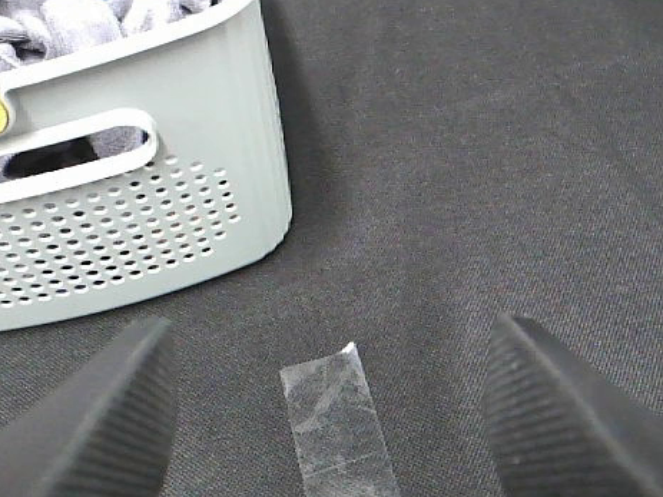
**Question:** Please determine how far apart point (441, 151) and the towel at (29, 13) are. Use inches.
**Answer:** 10.9 inches.

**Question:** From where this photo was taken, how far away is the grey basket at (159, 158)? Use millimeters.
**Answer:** 332 millimeters.

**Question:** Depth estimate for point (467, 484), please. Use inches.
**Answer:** 14.0 inches.

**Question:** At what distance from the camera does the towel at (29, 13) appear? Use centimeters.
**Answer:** 42.1 centimeters.

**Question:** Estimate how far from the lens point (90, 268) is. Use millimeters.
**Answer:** 384 millimeters.

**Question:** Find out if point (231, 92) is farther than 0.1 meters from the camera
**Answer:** Yes.

